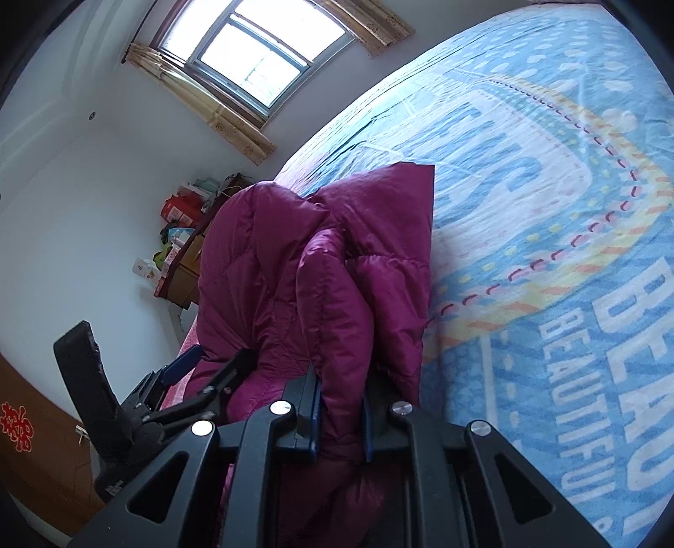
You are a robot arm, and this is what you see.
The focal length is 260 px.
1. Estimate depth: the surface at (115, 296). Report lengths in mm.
Approx. 1450 millimeters
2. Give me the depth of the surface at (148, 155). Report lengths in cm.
Approx. 191.3 centimeters
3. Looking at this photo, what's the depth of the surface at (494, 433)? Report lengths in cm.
Approx. 5.9 centimeters
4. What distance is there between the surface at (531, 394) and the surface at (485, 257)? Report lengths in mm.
Approx. 75 millimeters
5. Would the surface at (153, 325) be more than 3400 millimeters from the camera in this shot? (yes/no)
No
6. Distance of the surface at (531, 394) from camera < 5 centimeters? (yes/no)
No
